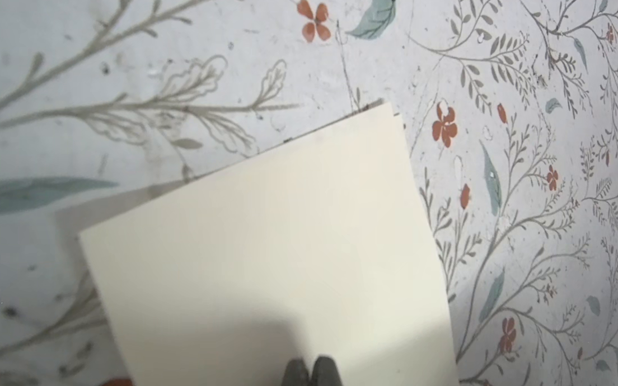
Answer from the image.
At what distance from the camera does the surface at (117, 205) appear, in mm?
76 mm.
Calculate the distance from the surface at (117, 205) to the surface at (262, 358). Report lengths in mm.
49 mm.
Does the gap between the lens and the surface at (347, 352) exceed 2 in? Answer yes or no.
Yes.
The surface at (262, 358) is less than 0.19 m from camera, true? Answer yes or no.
Yes.
